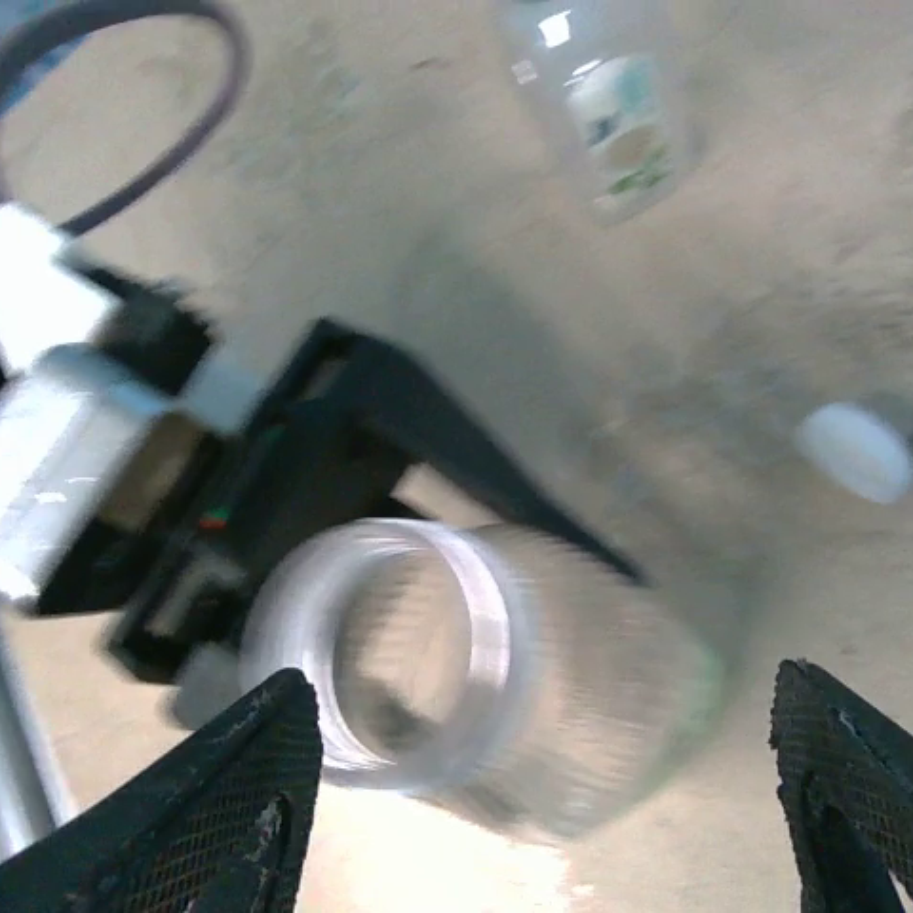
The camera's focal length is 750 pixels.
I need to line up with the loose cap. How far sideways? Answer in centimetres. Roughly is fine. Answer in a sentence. The lateral move that lines the hand up with the loose cap is 12 cm right.
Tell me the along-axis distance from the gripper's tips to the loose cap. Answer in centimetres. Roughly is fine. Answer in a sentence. Along the tool axis, the loose cap sits beyond the tool tip by 18 cm.
